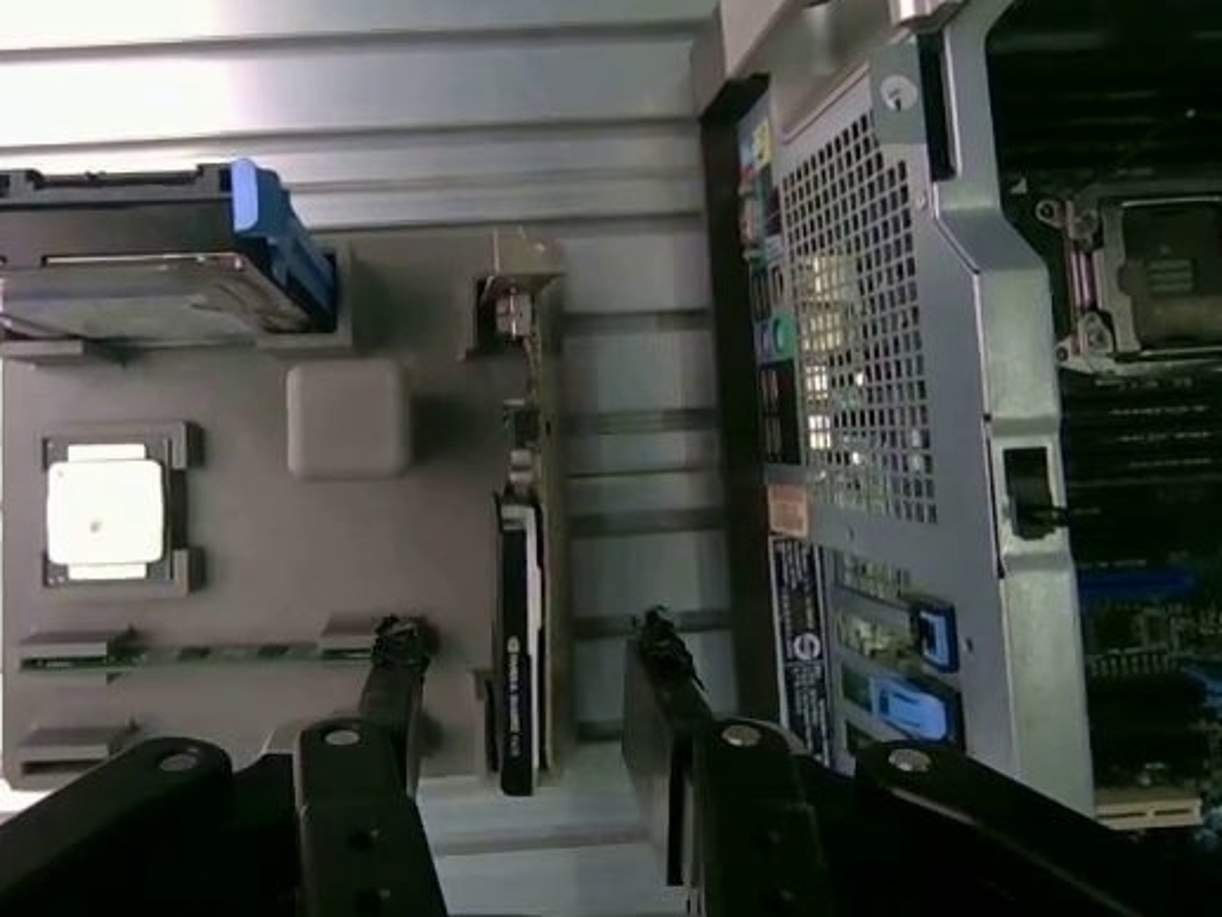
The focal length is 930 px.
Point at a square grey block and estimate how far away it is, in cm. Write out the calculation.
Position in the image: (346, 405)
Opposite edges: (287, 419), (410, 419)
Span in the image = 410 - 287 = 123 px
Real span ≈ 3.0 cm
Depth = focal length × real span / span in the image = 930 × 3.0 / 123 = 22.7 cm
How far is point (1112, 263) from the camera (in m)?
0.360
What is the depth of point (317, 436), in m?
0.224
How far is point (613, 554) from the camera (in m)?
0.372
